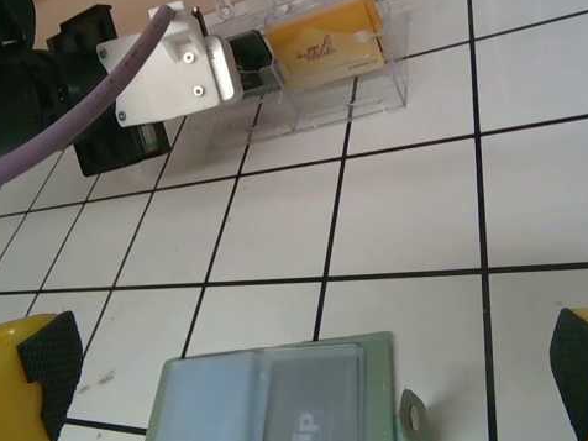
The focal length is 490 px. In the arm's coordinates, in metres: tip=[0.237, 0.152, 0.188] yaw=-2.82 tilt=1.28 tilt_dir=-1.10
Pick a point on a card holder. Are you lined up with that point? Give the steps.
Card holder: pixel (211, 407)
Spot straight below the gripper: below the picture
Error right in the picture ≈ -0.154 m
Error up in the picture ≈ 0.060 m
Picture right, in the arm's axes = (cos(yaw), sin(yaw)) = (cos(-2.82), sin(-2.82)) = (-0.949, -0.316)
Picture up, in the arm's axes = (-sin(yaw), cos(yaw)) = (0.316, -0.949)
Move = error right · picture right + error up · picture up = -0.154 · (-0.949, -0.316) + 0.060 · (0.316, -0.949) = (0.165, -0.008) m
New position = tip + move = (0.237, 0.152) + (0.165, -0.008) = (0.402, 0.144) m
Length of the move = √(0.165² + (-0.008)²) = 0.165 m
Lined up (within 0.02 m)? 0.165 ≥ 0.02, so no
